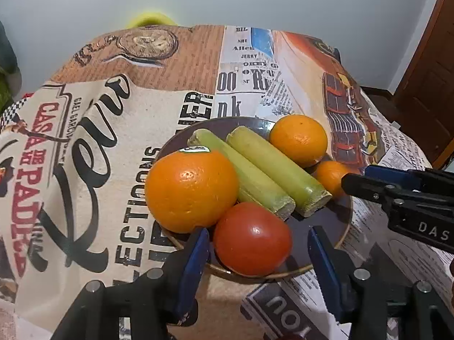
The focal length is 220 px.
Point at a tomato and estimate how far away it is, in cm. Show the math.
Location: (253, 238)
Edges: (219, 219), (282, 264)
Size in the image = √((282 - 219)² + (264 - 219)²) = 77 px
True size ≈ 4.7 cm
Distance from the camera = focal length · true size / size in the image = 220 · 4.7 / 77 = 13.4 cm
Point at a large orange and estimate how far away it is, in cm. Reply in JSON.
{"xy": [192, 191], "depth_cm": 12.6}
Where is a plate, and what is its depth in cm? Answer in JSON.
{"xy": [342, 231], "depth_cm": 18.2}
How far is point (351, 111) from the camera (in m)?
0.36
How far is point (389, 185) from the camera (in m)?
0.14
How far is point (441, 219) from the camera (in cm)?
8.8
